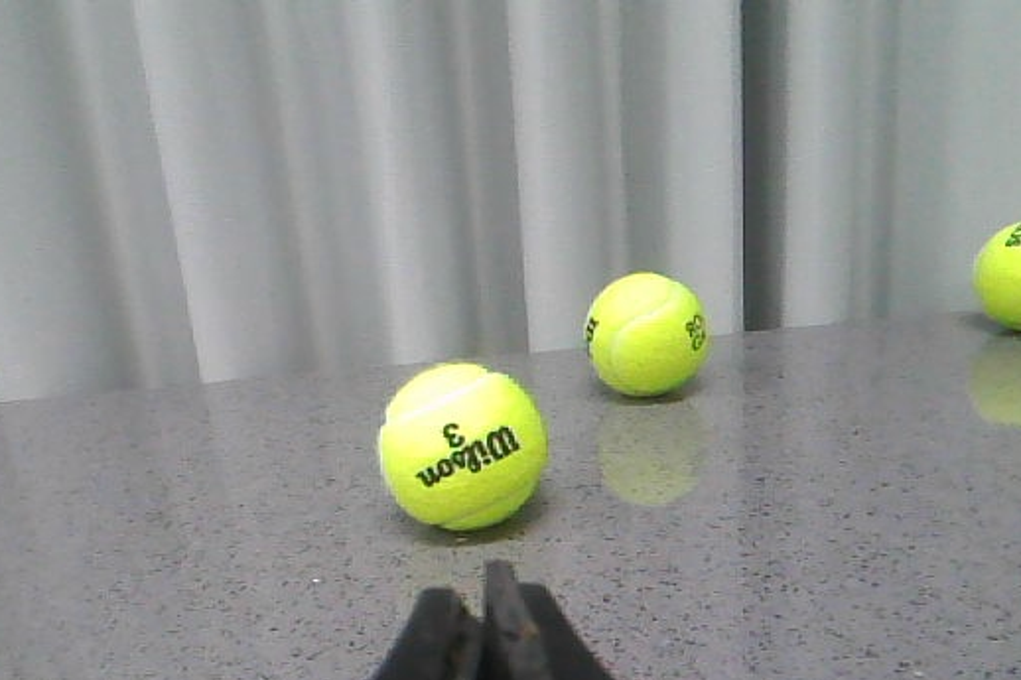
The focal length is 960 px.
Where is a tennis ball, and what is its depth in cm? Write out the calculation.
Pixel: (462, 444)
Endpoints: (379, 446), (546, 446)
Apparent size = 546 - 379 = 167 px
Actual size ~ 6.7 cm
Depth = focal length * actual size / apparent size = 960 * 6.7 / 167 = 38.5 cm
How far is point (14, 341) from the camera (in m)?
0.663
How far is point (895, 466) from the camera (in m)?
0.419
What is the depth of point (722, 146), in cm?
62.7
